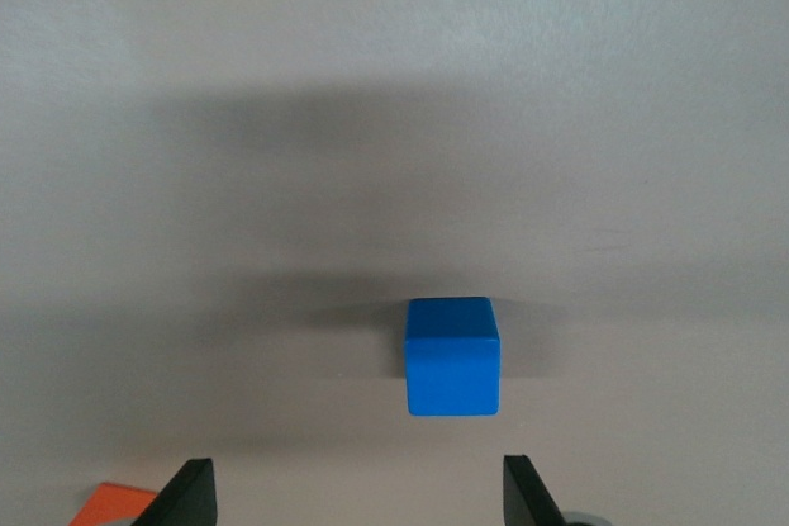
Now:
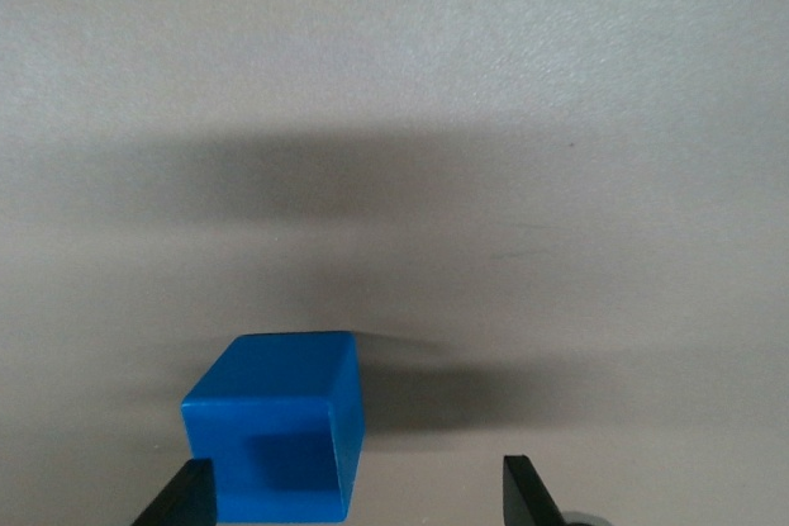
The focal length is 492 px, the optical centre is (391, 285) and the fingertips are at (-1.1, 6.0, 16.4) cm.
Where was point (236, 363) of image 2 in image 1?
[424, 316]
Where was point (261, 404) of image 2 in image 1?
[456, 341]
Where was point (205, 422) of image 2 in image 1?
[420, 352]
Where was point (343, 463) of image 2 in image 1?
[499, 379]
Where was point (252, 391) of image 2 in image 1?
[447, 333]
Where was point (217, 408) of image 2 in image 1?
[427, 344]
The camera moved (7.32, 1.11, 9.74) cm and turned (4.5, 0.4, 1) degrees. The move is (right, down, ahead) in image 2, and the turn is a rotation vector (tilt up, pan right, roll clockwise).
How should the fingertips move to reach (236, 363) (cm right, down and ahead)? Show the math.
In image 1: (424, 316)
Lens distortion: small
With the camera's turn undone = (424, 316) rotated by (-4.5, -0.4, -1) degrees = (422, 354)
Disparity in x = 422 - 236 = 186 px
Pixels from centre = 422 - 391 = 31 px
Depth = (focal length · move right - pixels from centre · move ahead) / disparity = (492 · 7.32 - 31 · 9.74) / 186 = (3601.44 - 301.94) / 186 = 3299.5 / 186 = 17.7 cm
Right of the camera = (x - centre x) · depth / focal length = (236 - 391) · 17.7 / 492 = -5.6 cm
Down from the camera = (y - centre y) · depth / focal length = (363 - 285) · 17.7 / 492 = 2.8 cm
Offset = (right, down, depth) - fingertips = (-5.6, 2.8, 17.7) - (-1.1, 6.0, 16.4) = (-4.5, -3.2, 1.3) cm
Between the fingers? no
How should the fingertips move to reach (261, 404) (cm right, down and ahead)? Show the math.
In image 1: (456, 341)
Lens distortion: small
With the camera's turn undone = (456, 341) rotated by (-4.5, -0.4, -1) degrees = (455, 379)
Disparity in x = 455 - 261 = 194 px
Pixels from centre = 455 - 391 = 64 px
Depth = (focal length · move right - pixels from centre · move ahead) / disparity = (492 · 7.32 - 64 · 9.74) / 194 = (3601.44 - 623.36) / 194 = 2978.08 / 194 = 15.4 cm
Right of the camera = (x - centre x) · depth / focal length = (261 - 391) · 15.4 / 492 = -4.1 cm
Down from the camera = (y - centre y) · depth / focal length = (404 - 285) · 15.4 / 492 = 3.7 cm
Offset = (right, down, depth) - fingertips = (-4.1, 3.7, 15.4) - (-1.1, 6.0, 16.4) = (-3.0, -2.3, -1.0) cm
Between the fingers? no
